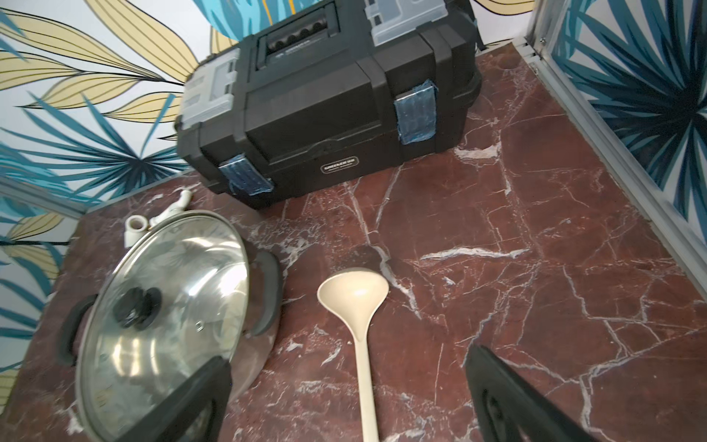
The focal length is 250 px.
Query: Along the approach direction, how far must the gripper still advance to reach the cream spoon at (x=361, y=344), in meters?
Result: It's 0.156 m.
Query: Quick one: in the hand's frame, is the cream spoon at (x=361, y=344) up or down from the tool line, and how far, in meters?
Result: Move the gripper 0.193 m down.
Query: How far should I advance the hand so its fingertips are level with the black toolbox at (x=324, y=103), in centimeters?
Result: 25.7 cm in the pointing direction.
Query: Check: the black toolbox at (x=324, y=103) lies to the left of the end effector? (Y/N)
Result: Y
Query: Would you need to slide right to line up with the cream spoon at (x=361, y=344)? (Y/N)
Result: Y
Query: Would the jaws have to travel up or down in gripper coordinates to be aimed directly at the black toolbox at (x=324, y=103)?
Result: Shift up.
